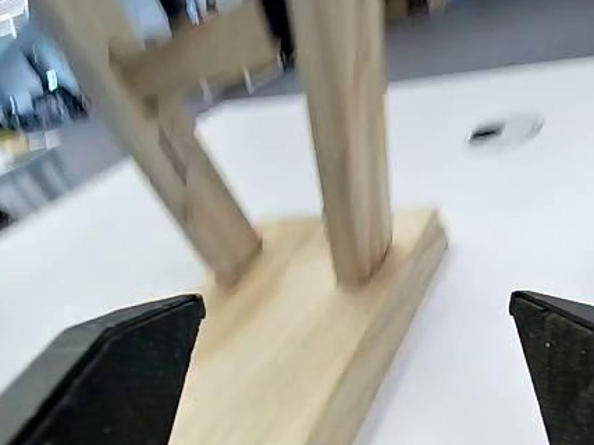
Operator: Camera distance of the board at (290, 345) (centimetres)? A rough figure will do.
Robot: 18
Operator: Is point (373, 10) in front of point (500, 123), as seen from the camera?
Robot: Yes.
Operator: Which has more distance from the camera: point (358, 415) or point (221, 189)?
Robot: point (221, 189)
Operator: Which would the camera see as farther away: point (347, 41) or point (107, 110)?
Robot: point (107, 110)
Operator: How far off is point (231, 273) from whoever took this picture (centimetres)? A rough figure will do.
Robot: 25
